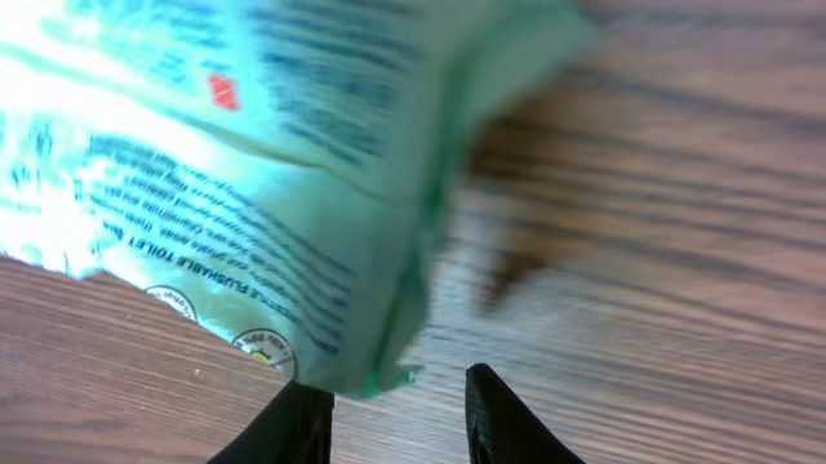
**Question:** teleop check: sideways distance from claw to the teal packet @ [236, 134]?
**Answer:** 2.8 centimeters left

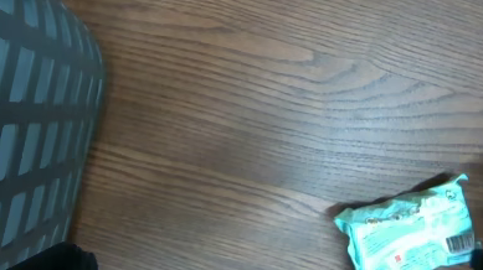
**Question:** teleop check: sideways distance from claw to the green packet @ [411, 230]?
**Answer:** 10.8 centimeters right

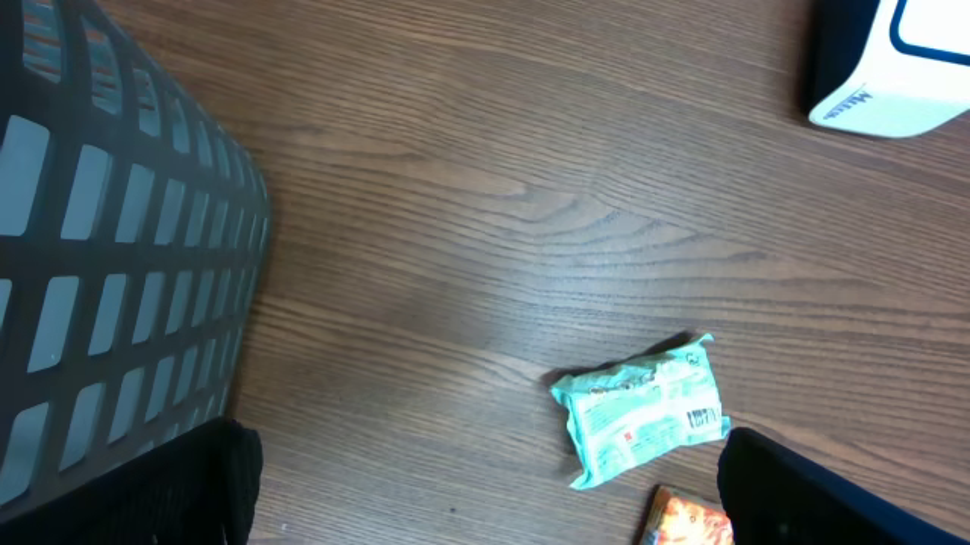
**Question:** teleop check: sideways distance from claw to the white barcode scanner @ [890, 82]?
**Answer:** 25.4 centimeters right

